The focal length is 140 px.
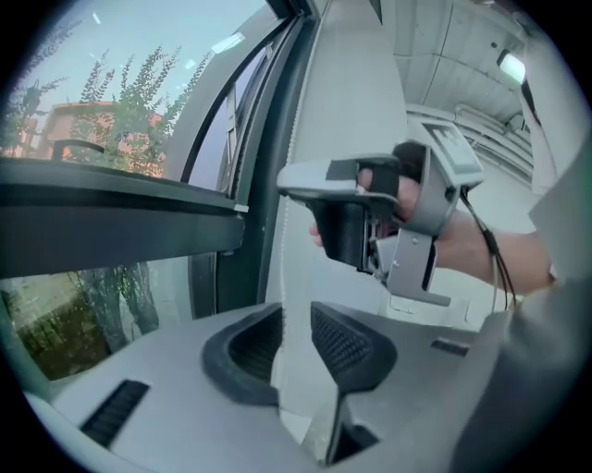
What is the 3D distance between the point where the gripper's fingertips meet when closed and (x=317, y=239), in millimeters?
65

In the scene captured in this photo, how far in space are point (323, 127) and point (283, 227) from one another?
0.227m

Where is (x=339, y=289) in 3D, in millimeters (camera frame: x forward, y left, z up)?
(248, -82, -103)

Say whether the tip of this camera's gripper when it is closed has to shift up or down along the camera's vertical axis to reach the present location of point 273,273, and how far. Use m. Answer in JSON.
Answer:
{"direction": "down", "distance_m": 0.031}

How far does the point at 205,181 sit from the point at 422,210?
0.418 m

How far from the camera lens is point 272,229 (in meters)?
0.279

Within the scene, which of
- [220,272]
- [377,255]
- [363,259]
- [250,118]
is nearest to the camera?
[377,255]

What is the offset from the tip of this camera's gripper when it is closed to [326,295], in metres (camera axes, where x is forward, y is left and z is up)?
(0.149, -0.052, -0.065)

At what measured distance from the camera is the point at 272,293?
299mm

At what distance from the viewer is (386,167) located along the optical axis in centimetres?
8.9

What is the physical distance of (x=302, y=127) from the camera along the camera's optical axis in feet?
0.849

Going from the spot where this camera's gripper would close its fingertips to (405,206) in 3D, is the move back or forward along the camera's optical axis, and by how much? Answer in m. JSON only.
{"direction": "back", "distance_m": 0.021}

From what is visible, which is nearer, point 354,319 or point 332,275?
point 354,319

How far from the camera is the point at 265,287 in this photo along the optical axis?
0.297 metres

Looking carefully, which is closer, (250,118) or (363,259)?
(363,259)

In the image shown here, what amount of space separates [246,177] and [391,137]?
0.274 metres

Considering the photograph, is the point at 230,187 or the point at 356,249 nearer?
the point at 356,249

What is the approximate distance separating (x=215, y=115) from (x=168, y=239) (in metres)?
0.377

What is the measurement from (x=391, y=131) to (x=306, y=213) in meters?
0.227

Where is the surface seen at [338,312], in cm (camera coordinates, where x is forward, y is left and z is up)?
(8.5, -2.8, -5.2)

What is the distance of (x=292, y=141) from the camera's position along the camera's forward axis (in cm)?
26.7

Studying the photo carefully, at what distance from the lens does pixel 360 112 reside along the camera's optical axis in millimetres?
210

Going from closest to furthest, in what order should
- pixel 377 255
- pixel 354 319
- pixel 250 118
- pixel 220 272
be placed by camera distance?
pixel 354 319 < pixel 377 255 < pixel 250 118 < pixel 220 272

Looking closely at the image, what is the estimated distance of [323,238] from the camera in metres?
0.141

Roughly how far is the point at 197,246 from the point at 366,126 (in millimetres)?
363

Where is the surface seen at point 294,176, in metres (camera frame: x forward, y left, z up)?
(0.112, 0.001, 0.049)

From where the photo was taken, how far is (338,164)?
0.096 m
